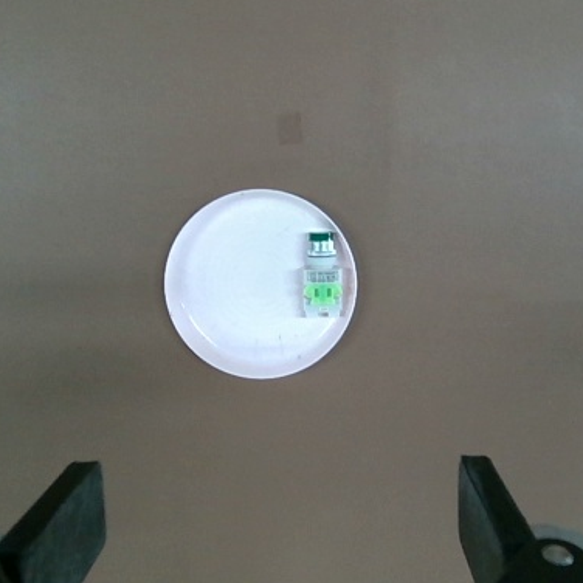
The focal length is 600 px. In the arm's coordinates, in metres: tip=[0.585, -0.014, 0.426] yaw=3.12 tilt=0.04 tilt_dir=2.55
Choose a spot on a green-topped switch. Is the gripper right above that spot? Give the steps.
Green-topped switch: pixel (318, 275)
Spot straight below the gripper: (299, 260)
Error right in the picture: about 0.018 m
Error up in the picture: about -0.011 m
Picture right, in the arm's axes = (cos(yaw), sin(yaw)) = (cos(3.12), sin(3.12)) = (-1.000, 0.022)
Picture up, in the arm's axes = (-sin(yaw), cos(yaw)) = (-0.022, -1.000)
Move = error right * picture right + error up * picture up = 0.018 * (-1.000, 0.022) + (-0.011) * (-0.022, -1.000) = (-0.018, 0.011) m
Target = tip + move = (0.585, -0.014) + (-0.018, 0.011) = (0.567, -0.003) m
Distance to move = sqrt((-0.018)^2 + 0.011^2) = 0.021 m
Lined up (within 0.02 m)? 0.021 >= 0.02, so no
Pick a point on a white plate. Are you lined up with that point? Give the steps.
White plate: pixel (228, 307)
Spot straight below the gripper: (299, 260)
Error right in the picture: about -0.070 m
Error up in the picture: about -0.046 m
Picture right, in the arm's axes = (cos(yaw), sin(yaw)) = (cos(3.12), sin(3.12)) = (-1.000, 0.022)
Picture up, in the arm's axes = (-sin(yaw), cos(yaw)) = (-0.022, -1.000)
Move = error right * picture right + error up * picture up = -0.070 * (-1.000, 0.022) + (-0.046) * (-0.022, -1.000) = (0.071, 0.044) m
Target = tip + move = (0.585, -0.014) + (0.071, 0.044) = (0.656, 0.030) m
Distance to move = sqrt(0.071^2 + 0.044^2) = 0.084 m
Lined up (within 0.02 m)? 0.084 >= 0.02, so no
